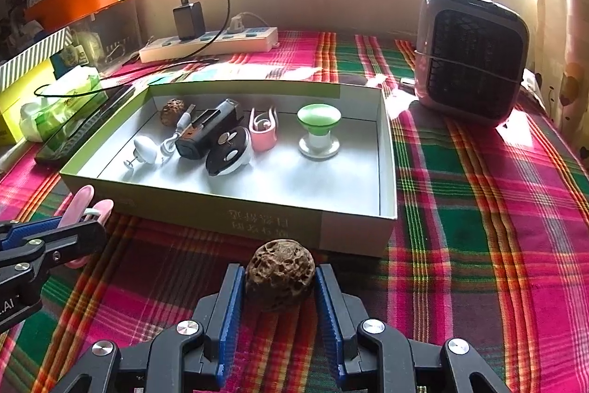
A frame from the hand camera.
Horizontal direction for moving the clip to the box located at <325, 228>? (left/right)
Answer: right
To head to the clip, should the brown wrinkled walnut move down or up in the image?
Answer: up
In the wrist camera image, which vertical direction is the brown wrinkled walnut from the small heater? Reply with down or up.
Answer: down
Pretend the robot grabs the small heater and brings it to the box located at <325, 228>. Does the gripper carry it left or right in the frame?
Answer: left
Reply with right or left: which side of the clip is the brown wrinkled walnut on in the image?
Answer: right
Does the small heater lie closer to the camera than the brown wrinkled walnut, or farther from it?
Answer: farther
